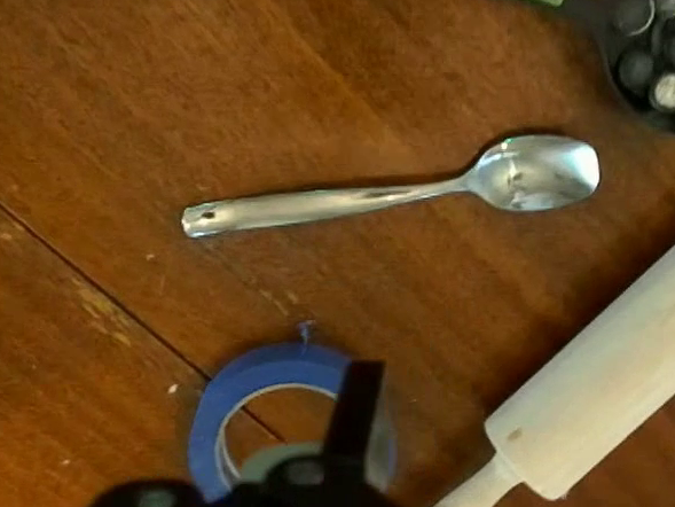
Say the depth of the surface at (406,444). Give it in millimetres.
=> 476
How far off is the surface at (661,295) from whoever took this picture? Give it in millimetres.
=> 414
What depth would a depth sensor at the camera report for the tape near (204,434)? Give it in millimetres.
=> 442
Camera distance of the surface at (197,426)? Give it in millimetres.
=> 441
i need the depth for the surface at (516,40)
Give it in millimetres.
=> 415
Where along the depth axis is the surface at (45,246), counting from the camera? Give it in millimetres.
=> 441
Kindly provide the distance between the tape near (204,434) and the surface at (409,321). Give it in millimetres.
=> 122
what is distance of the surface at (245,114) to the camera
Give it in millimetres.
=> 424
